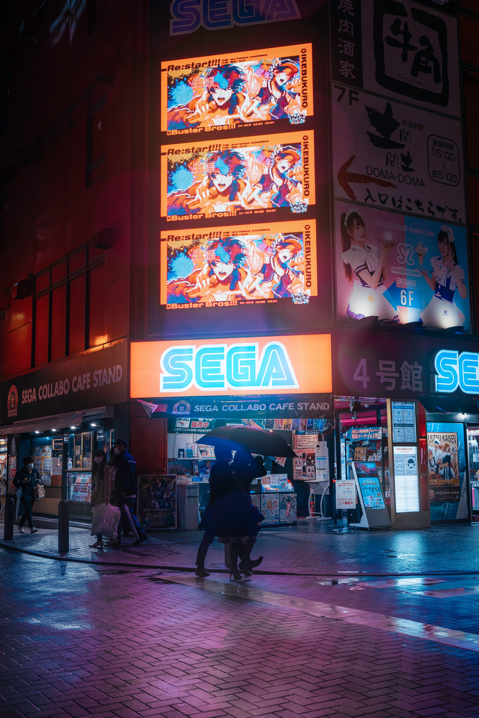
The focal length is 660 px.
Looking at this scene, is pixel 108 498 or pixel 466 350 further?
pixel 466 350

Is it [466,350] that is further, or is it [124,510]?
[466,350]

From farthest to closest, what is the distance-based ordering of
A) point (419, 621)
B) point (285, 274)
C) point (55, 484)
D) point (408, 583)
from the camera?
point (55, 484), point (285, 274), point (408, 583), point (419, 621)

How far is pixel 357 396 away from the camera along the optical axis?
16391mm

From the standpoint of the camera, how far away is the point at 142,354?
663 inches

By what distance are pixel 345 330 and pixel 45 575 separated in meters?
9.15

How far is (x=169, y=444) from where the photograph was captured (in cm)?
1817

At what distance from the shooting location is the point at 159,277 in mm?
17234

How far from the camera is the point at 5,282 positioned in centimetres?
2648

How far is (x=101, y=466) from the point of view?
46.7 ft

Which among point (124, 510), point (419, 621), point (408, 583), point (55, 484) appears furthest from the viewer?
point (55, 484)

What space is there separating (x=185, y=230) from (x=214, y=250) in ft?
3.18

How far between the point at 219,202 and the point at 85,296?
526cm

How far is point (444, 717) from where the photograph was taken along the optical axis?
448cm

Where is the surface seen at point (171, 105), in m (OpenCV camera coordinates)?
(-1.85, -6.87, 17.83)

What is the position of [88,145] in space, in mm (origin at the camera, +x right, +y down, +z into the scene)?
(-4577, -6472, 20000)

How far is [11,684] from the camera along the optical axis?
5.18 meters

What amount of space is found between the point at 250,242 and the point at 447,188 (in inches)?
240

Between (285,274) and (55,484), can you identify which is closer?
(285,274)

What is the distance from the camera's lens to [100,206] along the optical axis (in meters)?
18.9

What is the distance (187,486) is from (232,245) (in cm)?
622

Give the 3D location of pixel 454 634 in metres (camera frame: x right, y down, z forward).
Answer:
(2.16, 2.76, 6.61)

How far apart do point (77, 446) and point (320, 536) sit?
27.4 ft
